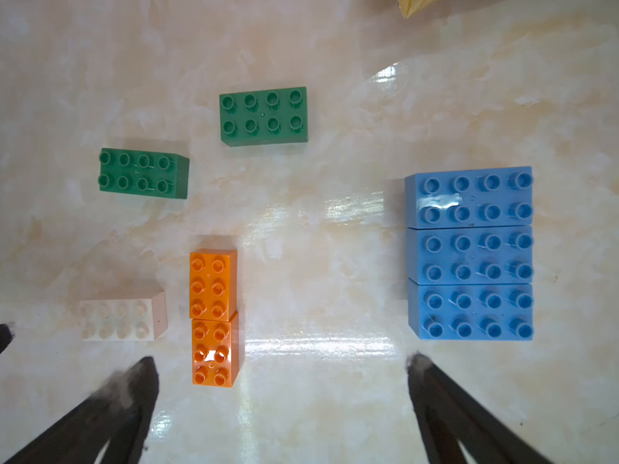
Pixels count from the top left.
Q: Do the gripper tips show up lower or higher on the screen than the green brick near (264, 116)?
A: lower
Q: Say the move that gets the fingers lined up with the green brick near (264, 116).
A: left: 1.2 cm; up: 7.0 cm
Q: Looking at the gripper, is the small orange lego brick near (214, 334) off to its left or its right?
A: left
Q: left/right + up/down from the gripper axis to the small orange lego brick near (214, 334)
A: left: 4.8 cm; down: 6.6 cm
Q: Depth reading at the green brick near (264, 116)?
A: 19.0 cm
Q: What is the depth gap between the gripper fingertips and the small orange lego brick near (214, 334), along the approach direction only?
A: 7.7 cm
